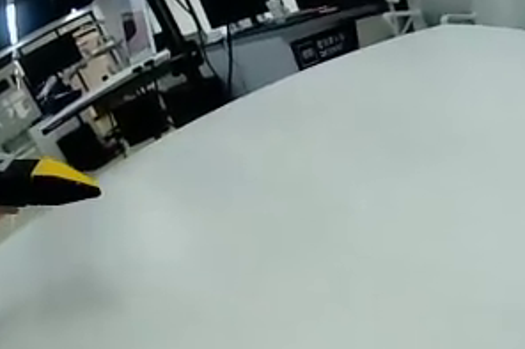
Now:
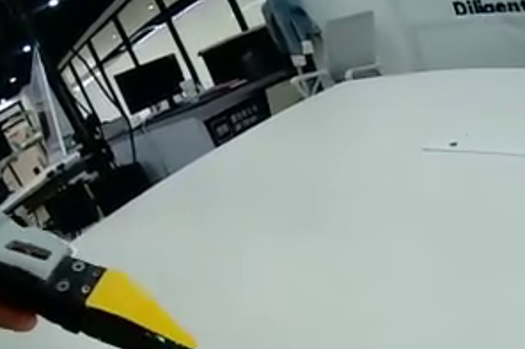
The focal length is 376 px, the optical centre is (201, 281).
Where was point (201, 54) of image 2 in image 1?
out of view
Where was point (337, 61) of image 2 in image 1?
[432, 4]
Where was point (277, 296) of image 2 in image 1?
[426, 225]
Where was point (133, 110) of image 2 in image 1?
[214, 25]
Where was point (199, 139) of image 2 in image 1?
[283, 59]
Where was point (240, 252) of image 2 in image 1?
[371, 169]
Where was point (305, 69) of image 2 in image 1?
[398, 7]
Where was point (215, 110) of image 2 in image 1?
[302, 34]
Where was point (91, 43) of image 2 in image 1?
out of view
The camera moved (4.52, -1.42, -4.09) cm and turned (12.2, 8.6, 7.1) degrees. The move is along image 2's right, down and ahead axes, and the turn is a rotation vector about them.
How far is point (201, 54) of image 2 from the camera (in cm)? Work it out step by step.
In image 1: out of view, so can't triangulate
Depth by eye ≈ 329.4 cm
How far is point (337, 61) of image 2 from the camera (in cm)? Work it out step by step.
In image 1: (432, 4)
Lens distortion: too large to triangulate
Depth by eye ≈ 192.0 cm
